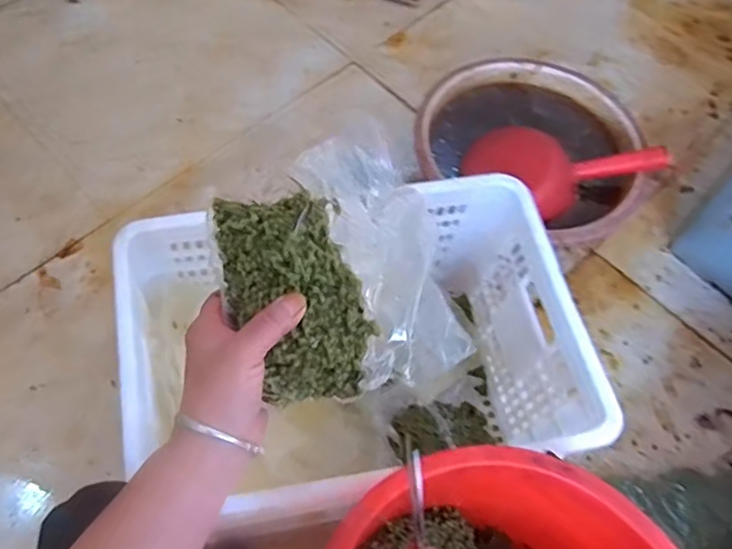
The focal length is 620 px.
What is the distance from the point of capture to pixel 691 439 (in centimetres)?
98.2

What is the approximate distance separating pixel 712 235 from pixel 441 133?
462 mm

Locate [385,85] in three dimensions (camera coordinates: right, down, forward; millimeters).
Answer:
(33, -378, 1267)

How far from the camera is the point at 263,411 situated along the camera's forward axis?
399 mm

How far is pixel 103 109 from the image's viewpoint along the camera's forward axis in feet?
3.737

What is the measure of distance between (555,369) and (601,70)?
84.1 cm

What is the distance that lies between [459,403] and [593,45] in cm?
90.9

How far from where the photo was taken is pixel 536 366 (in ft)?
2.709

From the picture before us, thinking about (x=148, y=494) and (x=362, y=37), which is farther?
(x=362, y=37)

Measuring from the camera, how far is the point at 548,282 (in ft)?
2.542

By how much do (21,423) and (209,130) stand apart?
607 mm

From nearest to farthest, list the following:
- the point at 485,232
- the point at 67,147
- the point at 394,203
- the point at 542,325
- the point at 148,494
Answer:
the point at 148,494 < the point at 394,203 < the point at 542,325 < the point at 485,232 < the point at 67,147

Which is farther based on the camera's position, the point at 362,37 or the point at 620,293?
the point at 362,37

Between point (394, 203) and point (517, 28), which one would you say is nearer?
point (394, 203)

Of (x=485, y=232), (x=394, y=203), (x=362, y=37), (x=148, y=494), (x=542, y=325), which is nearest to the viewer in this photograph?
(x=148, y=494)

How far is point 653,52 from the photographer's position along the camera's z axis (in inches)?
55.07

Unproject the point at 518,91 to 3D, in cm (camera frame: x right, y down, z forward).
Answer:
(26.5, -32.5, 115.7)

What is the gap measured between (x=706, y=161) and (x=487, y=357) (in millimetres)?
626

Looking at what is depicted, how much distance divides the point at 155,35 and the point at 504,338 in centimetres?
90.8

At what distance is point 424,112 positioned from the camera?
104.0 cm

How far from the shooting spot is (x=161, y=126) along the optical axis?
3.696 ft

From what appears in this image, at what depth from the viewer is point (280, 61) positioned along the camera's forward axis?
4.050 feet

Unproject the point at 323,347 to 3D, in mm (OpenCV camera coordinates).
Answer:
(-29, 48, 401)
